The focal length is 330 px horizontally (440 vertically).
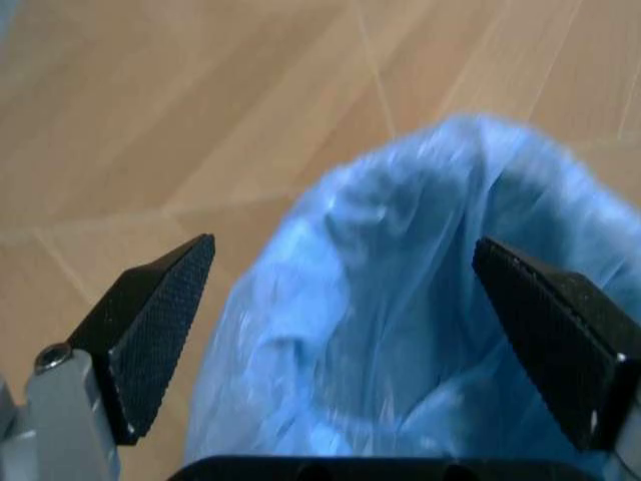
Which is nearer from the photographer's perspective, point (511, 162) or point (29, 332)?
point (511, 162)

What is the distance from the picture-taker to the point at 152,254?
0.502 metres

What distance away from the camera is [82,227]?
20.63 inches

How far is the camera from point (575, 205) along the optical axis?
214 mm

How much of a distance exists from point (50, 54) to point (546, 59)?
1053 mm

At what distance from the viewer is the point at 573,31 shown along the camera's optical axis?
0.702 meters

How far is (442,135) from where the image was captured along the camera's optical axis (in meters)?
0.237

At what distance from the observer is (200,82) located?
2.157ft

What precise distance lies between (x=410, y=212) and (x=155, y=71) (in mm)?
633

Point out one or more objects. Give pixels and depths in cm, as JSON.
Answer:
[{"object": "trash bin", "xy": [431, 302], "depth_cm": 30.9}]

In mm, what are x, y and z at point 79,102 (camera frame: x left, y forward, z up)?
(474, 642, 209)

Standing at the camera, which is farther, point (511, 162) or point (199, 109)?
point (199, 109)

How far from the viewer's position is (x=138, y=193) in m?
0.549

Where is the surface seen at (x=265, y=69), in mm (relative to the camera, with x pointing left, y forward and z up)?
(108, 669, 267)

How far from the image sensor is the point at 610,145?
0.573 meters

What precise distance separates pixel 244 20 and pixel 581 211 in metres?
0.723

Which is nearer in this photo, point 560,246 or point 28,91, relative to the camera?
point 560,246

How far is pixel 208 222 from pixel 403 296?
34.3cm
